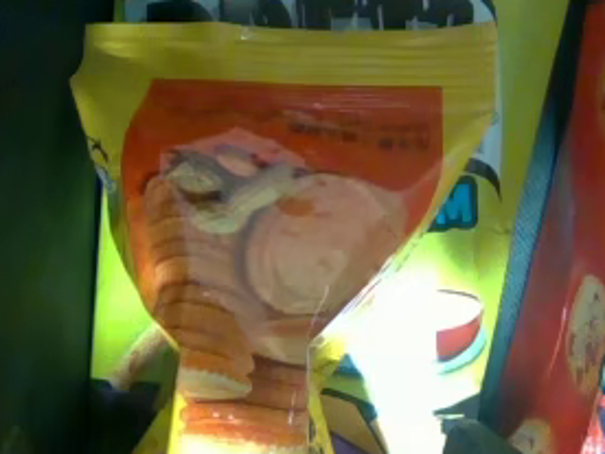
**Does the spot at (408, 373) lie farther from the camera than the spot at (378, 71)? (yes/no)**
yes

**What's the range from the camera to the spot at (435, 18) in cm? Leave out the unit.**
11

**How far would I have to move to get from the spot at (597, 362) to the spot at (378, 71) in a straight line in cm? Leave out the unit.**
6

